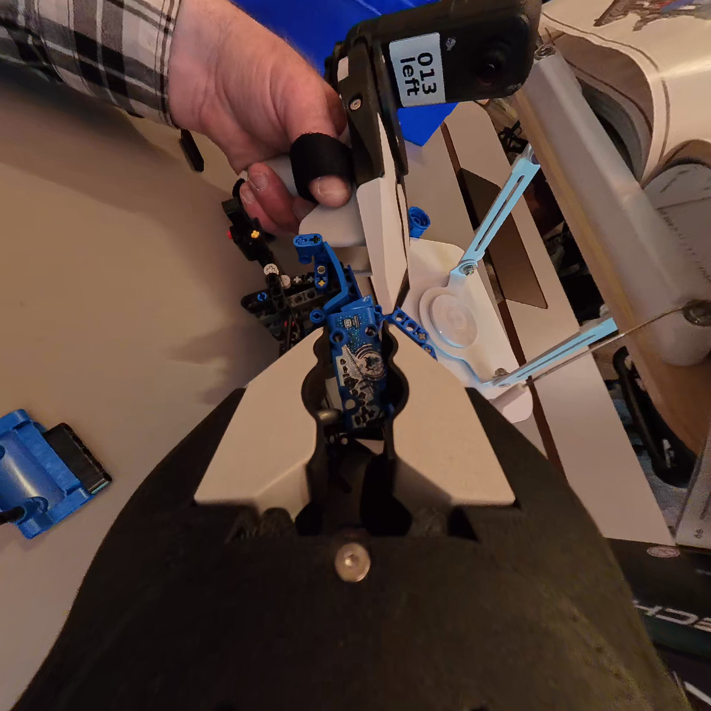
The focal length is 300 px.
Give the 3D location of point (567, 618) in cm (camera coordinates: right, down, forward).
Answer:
(3.1, 3.8, 4.3)

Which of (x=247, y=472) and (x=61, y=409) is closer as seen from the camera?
(x=247, y=472)

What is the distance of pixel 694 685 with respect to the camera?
0.087 meters

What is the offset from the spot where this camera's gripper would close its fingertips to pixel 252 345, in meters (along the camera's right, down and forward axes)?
(-0.076, 0.008, 0.066)

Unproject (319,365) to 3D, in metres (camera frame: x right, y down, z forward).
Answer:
(-0.013, 0.004, 0.104)

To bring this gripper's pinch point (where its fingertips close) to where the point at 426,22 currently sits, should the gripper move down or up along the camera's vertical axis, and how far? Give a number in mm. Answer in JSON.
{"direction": "up", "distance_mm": 169}

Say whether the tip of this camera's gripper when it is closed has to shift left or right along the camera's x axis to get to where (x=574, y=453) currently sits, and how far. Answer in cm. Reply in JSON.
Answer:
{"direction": "right", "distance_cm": 24.2}

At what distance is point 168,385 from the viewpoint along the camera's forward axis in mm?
185

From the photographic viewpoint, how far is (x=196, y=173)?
25.5cm

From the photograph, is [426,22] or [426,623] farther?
[426,22]

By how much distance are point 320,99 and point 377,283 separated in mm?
106

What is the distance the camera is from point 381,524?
170 millimetres

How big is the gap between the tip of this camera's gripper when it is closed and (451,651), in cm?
12.5

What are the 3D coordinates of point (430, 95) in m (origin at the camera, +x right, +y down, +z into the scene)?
(0.049, -0.170, 0.196)

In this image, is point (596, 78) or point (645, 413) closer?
point (596, 78)

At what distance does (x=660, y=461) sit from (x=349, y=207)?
4.342ft

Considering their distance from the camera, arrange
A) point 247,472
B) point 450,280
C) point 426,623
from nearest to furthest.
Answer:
point 426,623 < point 247,472 < point 450,280

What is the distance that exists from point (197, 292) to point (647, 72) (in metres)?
0.269

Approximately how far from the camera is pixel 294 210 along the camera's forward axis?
200 millimetres

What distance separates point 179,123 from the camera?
19.7cm

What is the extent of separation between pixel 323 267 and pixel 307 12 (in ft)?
1.068

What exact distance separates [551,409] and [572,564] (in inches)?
13.67

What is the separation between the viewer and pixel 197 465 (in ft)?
0.227

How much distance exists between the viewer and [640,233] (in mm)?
135

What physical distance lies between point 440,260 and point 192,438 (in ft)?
1.133

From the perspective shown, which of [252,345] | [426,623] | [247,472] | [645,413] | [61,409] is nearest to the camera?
[426,623]

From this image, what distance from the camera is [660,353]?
0.436 feet
